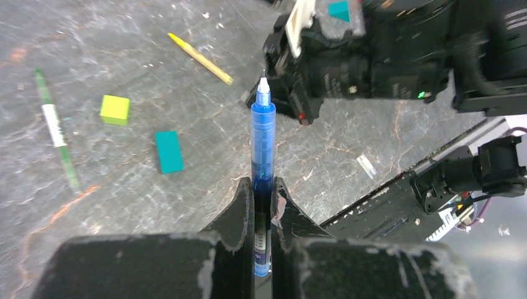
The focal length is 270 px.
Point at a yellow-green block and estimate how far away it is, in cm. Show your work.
Pixel: (114, 109)
Edges: (112, 124), (116, 96)
Span in the image = √((116 − 112)² + (124 − 96)²) = 28 px
Actual span ≈ 3.2 cm
Distance from the camera = focal length × actual span / span in the image = 270 × 3.2 / 28 = 30.9 cm
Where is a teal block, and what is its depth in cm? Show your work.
Pixel: (169, 151)
Edges: (165, 131), (173, 172)
Span in the image = √((173 − 165)² + (172 − 131)²) = 42 px
Actual span ≈ 5.0 cm
Distance from the camera = focal length × actual span / span in the image = 270 × 5.0 / 42 = 32.1 cm
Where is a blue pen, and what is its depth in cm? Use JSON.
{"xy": [262, 133], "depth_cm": 10.1}
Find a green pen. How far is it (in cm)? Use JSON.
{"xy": [56, 128], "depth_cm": 28.5}
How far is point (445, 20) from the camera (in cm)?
16.3
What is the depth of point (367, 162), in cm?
45.1
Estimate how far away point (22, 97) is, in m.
0.285
